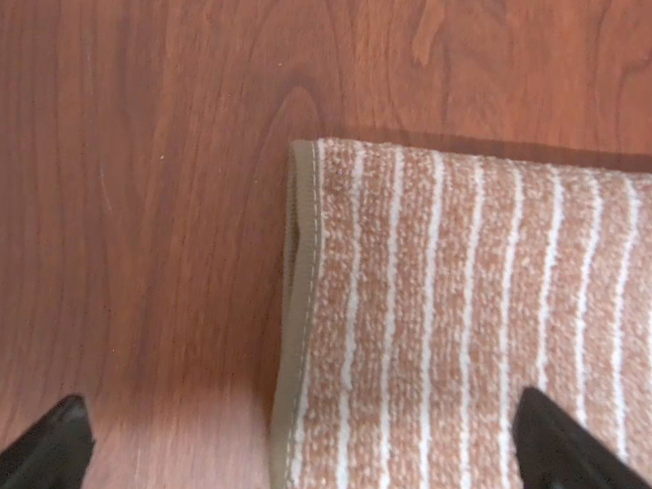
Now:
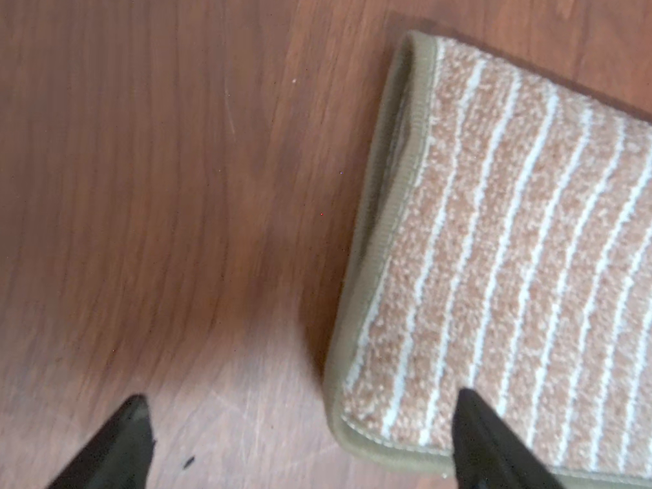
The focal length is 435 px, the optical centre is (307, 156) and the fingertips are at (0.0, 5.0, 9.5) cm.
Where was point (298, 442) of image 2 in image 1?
out of view
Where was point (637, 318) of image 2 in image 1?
[603, 361]
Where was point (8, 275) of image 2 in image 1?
out of view
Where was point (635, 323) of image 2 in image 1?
[602, 366]
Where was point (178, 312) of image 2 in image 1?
[68, 376]
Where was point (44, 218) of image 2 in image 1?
out of view
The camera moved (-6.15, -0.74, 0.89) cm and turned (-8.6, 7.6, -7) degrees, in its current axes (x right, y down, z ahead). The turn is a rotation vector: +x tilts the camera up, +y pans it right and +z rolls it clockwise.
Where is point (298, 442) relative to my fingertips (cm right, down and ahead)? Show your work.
Same point in image 1: out of view, so can't triangulate
Depth: about 13.0 cm
Right of the camera: about -0.3 cm
Down from the camera: about 8.0 cm
Offset = (right, down, depth) - fingertips = (-0.3, 8.0, 13.0) - (0.0, 5.0, 9.5) = (-0.3, 3.0, 3.5) cm
Between the fingers? no
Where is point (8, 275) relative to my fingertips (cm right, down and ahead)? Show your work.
Same point in image 1: out of view, so can't triangulate
Depth: about 11.0 cm
Right of the camera: about -7.6 cm
Down from the camera: about 2.8 cm
Offset = (right, down, depth) - fingertips = (-7.6, 2.8, 11.0) - (0.0, 5.0, 9.5) = (-7.6, -2.2, 1.5) cm
Between the fingers? no
